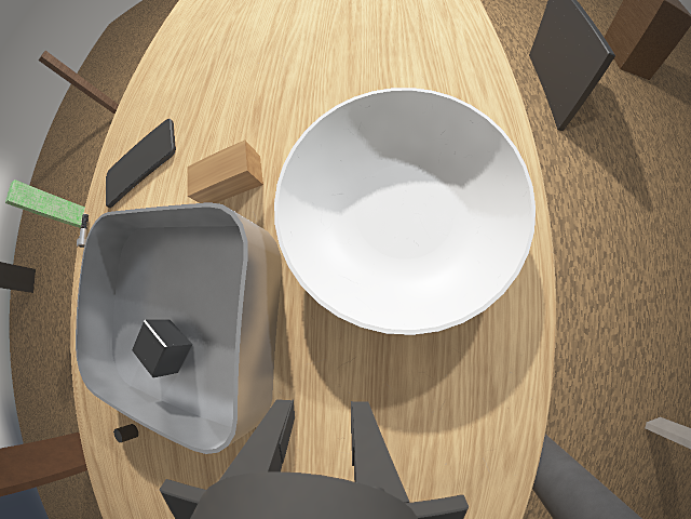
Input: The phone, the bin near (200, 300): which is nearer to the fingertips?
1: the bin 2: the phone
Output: 1
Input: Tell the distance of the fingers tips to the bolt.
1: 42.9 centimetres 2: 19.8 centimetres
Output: 1
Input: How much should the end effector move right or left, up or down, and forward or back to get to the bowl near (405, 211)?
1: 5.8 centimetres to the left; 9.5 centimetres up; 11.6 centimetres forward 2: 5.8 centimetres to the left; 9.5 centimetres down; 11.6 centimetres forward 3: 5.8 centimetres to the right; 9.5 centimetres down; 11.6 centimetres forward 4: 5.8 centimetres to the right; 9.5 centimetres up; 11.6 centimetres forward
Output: 4
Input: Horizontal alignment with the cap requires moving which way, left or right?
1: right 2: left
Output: 2
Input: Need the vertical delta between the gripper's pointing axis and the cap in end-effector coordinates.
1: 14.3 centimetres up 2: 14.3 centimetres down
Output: 2
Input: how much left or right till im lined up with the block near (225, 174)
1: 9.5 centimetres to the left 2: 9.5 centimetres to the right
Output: 1
